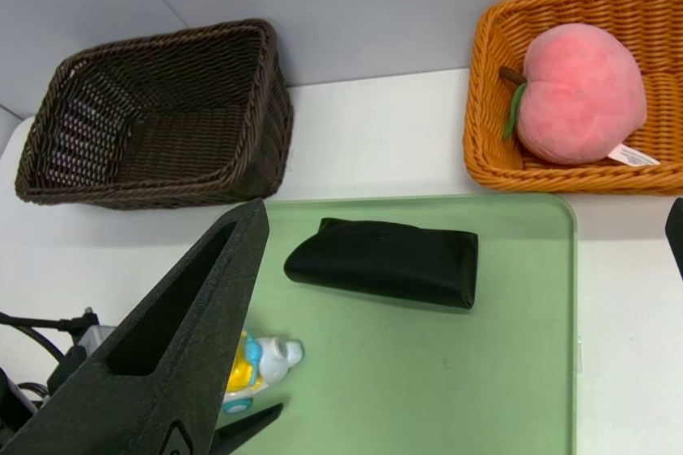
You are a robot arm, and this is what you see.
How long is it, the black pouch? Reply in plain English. 169 millimeters or so.
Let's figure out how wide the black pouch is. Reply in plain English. Roughly 65 millimeters.
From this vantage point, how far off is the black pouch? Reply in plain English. Somewhere near 457 millimeters.
